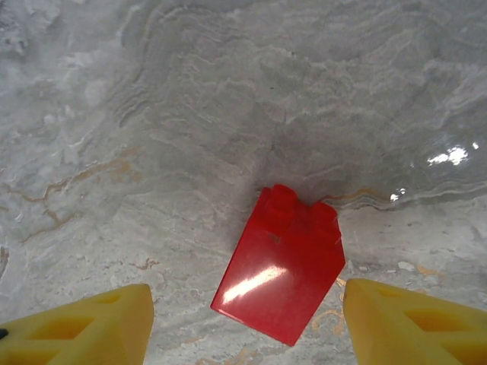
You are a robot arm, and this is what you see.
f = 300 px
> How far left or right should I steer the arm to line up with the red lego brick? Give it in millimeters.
For the red lego brick: 10 mm right.
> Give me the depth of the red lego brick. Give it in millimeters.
About 91 mm.
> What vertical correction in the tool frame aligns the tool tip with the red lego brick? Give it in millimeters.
Roughly 10 mm up.
